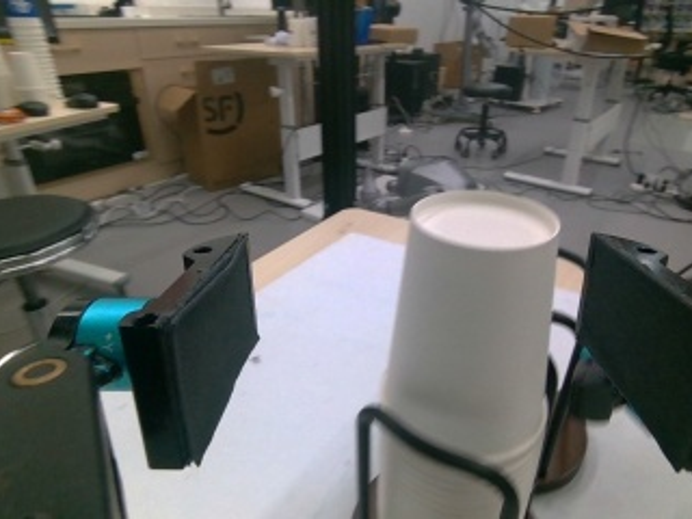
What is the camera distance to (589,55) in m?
2.045

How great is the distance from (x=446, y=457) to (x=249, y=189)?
248.2 centimetres

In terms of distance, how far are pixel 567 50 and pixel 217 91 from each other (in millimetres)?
1719

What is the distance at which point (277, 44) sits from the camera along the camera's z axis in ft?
7.256

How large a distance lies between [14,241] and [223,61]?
1760 mm

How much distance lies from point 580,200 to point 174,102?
2194mm

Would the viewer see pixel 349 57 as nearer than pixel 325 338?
No

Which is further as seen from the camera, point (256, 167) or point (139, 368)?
point (256, 167)

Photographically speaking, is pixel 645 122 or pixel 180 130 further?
pixel 645 122

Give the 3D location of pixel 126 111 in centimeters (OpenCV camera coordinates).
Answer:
(-114.1, -77.3, 251.7)

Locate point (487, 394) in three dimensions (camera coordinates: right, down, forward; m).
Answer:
(0.052, 0.050, 0.170)

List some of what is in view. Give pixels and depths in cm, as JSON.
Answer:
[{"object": "cups", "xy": [474, 314], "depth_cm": 15.8}]

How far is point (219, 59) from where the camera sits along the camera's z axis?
7.787 feet

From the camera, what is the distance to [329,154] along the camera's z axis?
1.434 meters

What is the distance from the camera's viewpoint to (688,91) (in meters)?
4.060

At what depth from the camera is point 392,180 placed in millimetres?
2429

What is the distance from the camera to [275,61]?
82.69 inches

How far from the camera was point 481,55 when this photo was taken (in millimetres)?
4043
